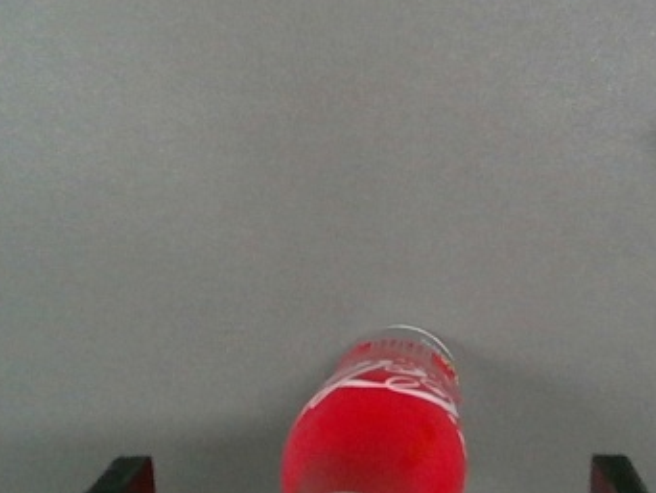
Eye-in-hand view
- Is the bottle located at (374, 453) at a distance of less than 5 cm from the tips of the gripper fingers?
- Yes
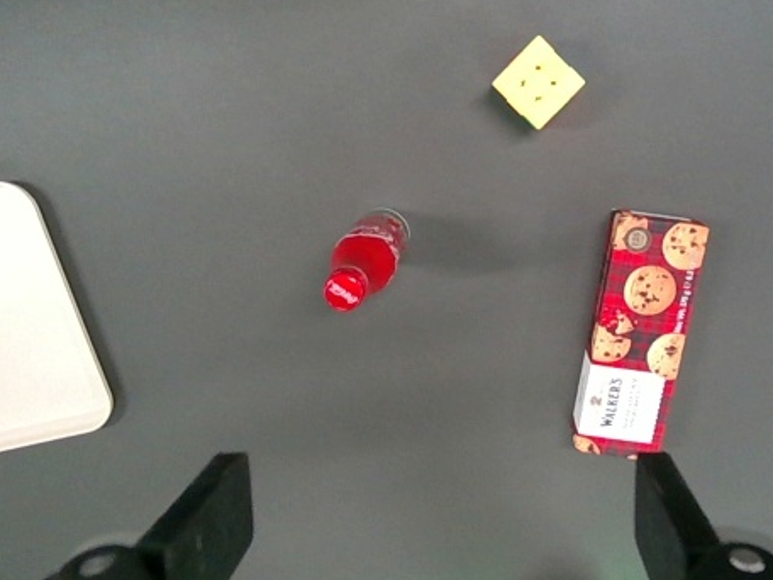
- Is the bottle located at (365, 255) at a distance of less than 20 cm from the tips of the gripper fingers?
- No
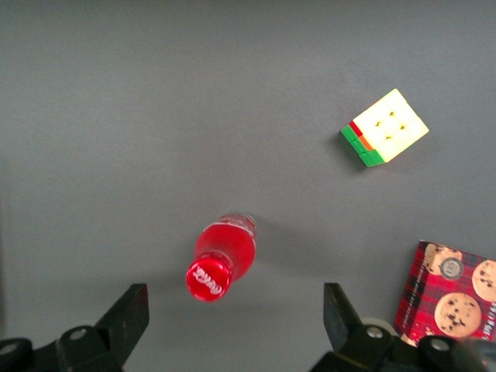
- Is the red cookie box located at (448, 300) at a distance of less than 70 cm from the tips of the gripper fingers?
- Yes
